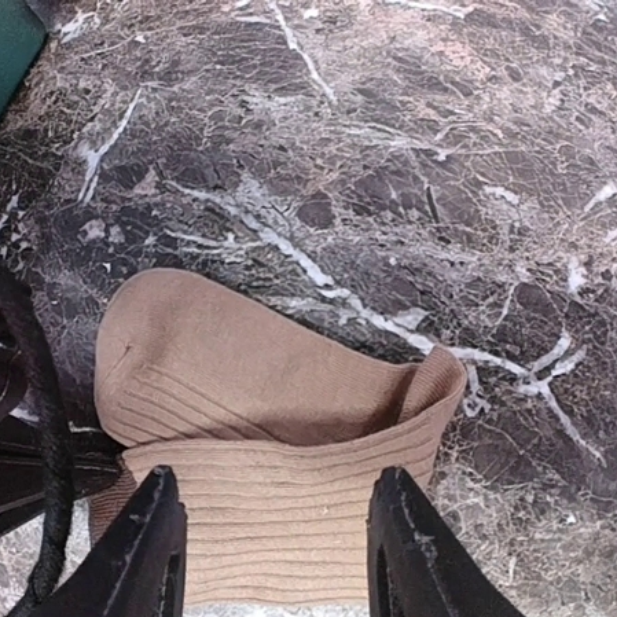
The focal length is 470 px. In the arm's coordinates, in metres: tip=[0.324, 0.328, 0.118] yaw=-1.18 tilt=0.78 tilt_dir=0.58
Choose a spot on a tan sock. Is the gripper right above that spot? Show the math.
Tan sock: pixel (278, 425)
Spot straight below the gripper: (324, 449)
Error right in the image ≈ -0.019 m
Error up in the image ≈ 0.009 m
Image right, in the arm's axes = (cos(yaw), sin(yaw)) = (cos(-1.18), sin(-1.18)) = (0.381, -0.925)
Image up, in the arm's axes = (-sin(yaw), cos(yaw)) = (0.925, 0.381)
Move = error right · image right + error up · image up = -0.019 · (0.381, -0.925) + 0.009 · (0.925, 0.381) = (0.001, 0.021) m
New position = tip + move = (0.324, 0.328) + (0.001, 0.021) = (0.325, 0.349) m
Length of the move = √(0.001² + 0.021²) = 0.021 m
Lined up (within 0.02 m)? 0.021 ≥ 0.02, so no
